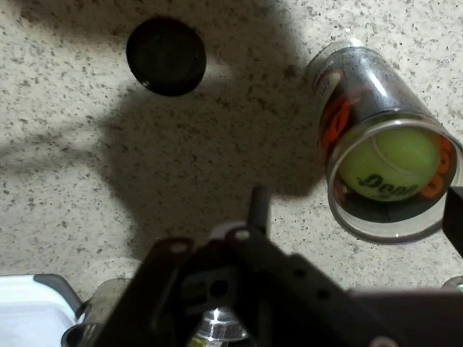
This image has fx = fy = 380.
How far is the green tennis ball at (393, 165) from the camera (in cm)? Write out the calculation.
True span ≈ 5.5 cm
Edges: (349, 186), (439, 144)
Span in pixels = sqrt((439 - 349)^2 + (186 - 144)^2) = 99 px
Distance = focal length * true span / span in pixels = 380 * 5.5 / 99 = 21.1 cm
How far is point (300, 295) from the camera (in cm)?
8.6
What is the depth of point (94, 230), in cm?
46.1
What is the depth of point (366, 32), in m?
0.373
